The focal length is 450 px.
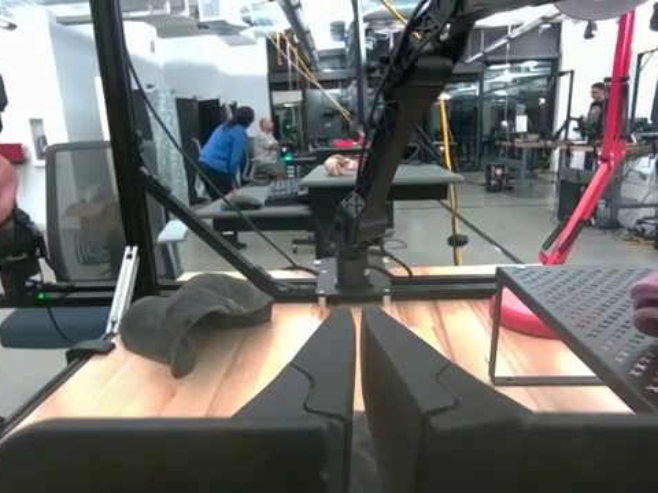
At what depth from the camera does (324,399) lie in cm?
6.2

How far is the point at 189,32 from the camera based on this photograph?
4.620 metres

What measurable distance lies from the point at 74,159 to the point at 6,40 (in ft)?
9.667

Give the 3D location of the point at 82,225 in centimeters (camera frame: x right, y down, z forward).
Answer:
(-103.1, -8.9, 182.3)

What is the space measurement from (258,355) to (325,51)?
4.543m

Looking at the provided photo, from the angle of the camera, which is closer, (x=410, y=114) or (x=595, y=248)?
(x=410, y=114)

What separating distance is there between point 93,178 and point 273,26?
351.9cm

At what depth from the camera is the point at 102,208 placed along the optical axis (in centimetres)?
180.8

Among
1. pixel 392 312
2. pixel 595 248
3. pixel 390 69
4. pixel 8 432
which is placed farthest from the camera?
pixel 595 248

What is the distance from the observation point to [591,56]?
185.80 inches

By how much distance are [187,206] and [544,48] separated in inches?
207.02

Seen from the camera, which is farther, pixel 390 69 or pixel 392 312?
pixel 392 312

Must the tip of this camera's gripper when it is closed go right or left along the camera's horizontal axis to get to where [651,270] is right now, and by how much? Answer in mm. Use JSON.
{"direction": "right", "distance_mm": 308}

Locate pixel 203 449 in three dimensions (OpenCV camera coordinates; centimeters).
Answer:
(-1.0, 1.6, 3.4)

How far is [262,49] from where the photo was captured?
184.33 inches

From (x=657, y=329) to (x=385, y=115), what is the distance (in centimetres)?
41.9

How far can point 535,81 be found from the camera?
4.928 metres

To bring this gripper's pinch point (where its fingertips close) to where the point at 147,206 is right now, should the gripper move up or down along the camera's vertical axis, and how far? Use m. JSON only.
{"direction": "up", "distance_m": 0.087}

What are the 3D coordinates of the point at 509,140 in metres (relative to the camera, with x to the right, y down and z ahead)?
(2.025, -1.196, 5.063)

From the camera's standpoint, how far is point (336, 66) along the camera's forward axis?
15.141ft

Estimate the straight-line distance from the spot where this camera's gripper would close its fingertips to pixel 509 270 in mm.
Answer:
395

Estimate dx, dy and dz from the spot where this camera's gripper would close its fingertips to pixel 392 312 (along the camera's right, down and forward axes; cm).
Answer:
(9.3, 8.6, 59.7)

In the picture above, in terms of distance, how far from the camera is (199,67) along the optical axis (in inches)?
184.67

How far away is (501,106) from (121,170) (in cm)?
509.1

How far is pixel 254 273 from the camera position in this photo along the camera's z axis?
0.744 meters

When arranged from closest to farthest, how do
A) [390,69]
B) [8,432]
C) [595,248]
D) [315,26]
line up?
[8,432]
[390,69]
[595,248]
[315,26]
